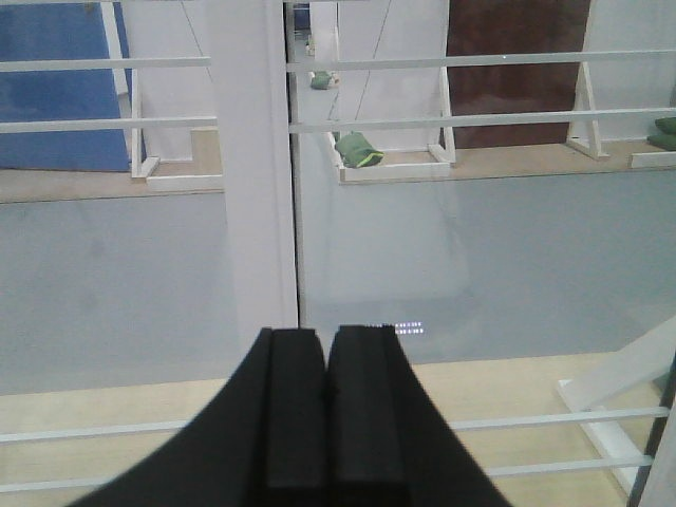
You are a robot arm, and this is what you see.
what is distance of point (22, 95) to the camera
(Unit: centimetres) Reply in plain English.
The camera is separated from point (22, 95) by 57.7 centimetres.
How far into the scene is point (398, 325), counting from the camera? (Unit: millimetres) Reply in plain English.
The z-distance from the camera to point (398, 325) is 698 millimetres.
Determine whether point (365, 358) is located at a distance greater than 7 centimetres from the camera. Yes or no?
yes
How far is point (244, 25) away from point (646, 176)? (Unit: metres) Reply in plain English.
Point (646, 176) lies at a distance from point (244, 25) of about 0.500 metres.
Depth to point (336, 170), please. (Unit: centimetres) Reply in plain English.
Point (336, 170) appears at a camera distance of 59.1 centimetres.
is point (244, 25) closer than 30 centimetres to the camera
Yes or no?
no
